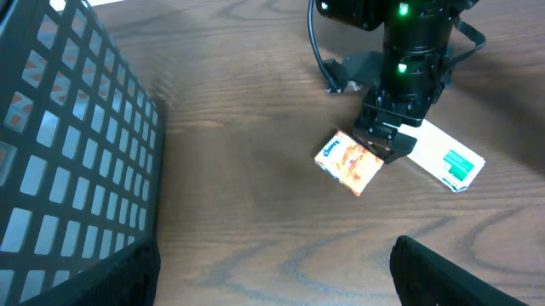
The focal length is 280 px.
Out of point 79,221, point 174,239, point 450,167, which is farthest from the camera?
point 174,239

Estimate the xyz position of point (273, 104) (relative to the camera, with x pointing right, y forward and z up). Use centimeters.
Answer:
(-0.1, 44.3, 7.7)

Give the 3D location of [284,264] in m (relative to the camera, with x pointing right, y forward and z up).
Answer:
(0.013, 0.348, -0.141)

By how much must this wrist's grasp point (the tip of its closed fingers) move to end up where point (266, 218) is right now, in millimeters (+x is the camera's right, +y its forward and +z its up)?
(-11, 279, -54)

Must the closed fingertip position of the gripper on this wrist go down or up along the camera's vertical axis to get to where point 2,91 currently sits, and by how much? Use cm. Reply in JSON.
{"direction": "up", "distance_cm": 7.1}

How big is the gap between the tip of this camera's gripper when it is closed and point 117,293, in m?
0.047

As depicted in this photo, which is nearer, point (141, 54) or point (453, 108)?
point (453, 108)

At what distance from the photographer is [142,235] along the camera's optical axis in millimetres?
346

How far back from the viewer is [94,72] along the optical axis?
0.858ft

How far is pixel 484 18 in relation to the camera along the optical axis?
18.05 inches

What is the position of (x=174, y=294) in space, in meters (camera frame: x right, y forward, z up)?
(-0.129, 0.351, -0.181)

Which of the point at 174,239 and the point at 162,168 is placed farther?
the point at 162,168

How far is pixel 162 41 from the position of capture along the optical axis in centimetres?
53.3

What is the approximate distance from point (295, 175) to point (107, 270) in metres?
0.331

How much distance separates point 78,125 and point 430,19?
307 millimetres

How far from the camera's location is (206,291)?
348 mm

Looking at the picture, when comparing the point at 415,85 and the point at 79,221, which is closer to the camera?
the point at 79,221

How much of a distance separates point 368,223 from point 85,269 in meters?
0.306

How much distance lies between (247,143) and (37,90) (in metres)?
0.263

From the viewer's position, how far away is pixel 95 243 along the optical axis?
0.804ft

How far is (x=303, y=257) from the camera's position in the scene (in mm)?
349

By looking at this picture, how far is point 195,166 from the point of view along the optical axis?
16.45 inches

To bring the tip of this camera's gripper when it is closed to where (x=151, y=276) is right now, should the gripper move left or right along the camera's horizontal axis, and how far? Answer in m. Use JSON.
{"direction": "left", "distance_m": 0.039}

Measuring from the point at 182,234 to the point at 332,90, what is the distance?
0.926 ft

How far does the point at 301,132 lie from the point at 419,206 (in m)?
0.189

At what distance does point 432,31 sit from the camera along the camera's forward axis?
0.234 metres

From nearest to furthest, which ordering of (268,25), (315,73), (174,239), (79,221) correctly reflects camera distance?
(79,221) < (174,239) < (315,73) < (268,25)
